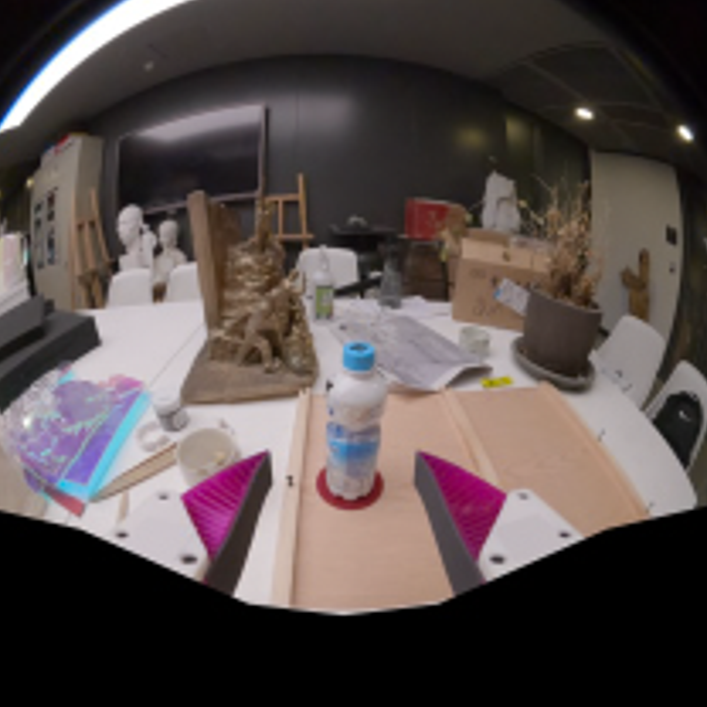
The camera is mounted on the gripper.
the tan cardboard sheet at pixel (518, 450) depth value ... 41.7 cm
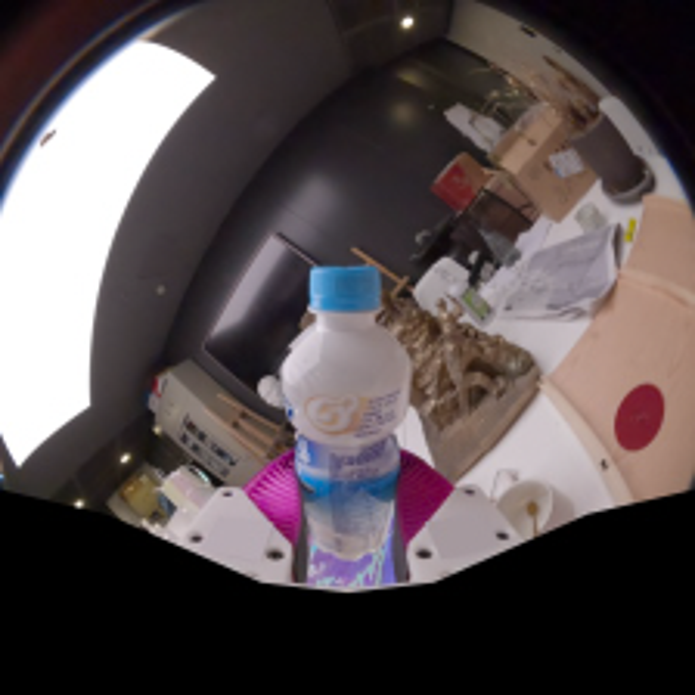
the spot at (249, 432) depth value ... 327.7 cm
